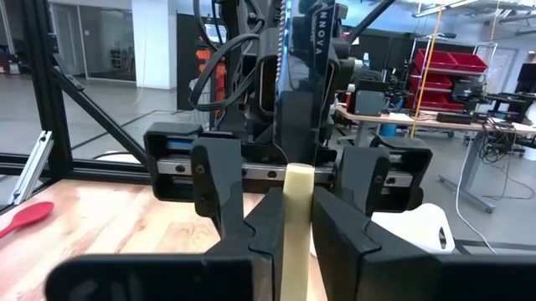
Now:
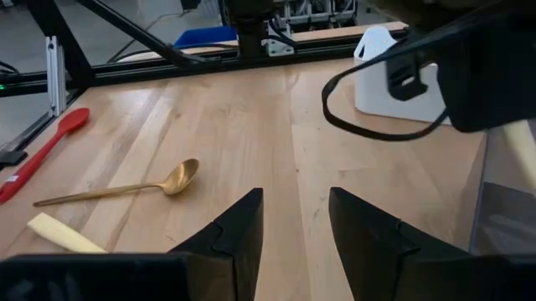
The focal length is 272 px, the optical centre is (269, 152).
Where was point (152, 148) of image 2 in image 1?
hidden
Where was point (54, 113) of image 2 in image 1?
[14, 200]
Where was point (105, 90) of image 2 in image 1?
[77, 185]
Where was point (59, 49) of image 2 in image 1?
[49, 143]
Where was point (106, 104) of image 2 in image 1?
[73, 200]
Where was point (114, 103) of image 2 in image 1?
[81, 201]
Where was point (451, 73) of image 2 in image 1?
moved
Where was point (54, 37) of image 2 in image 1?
[49, 132]
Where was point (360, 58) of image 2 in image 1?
hidden
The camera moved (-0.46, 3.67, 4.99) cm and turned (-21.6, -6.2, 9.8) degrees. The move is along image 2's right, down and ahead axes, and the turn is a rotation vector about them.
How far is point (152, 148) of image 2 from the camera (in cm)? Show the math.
Match in image 1: hidden, so can't triangulate
Estimated depth ≈ 37.4 cm
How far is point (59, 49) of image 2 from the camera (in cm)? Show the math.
Match in image 1: (49, 143)
Lens distortion: small
Without the rotation = (49, 143) rotated by (21.6, 6.2, -9.8) degrees = (76, 76)
Shift in y = 76 − 49 = 27 px
Pixels from centre = 76 − 152 = -76 px
Depth = (focal length × move down − pixels from centre × move ahead) ÷ shift = (272 × 3.67 − (-76) × 4.99) ÷ 27 = (998.24 − (-379.24)) ÷ 27 = 1377.48 ÷ 27 = 51.0 cm
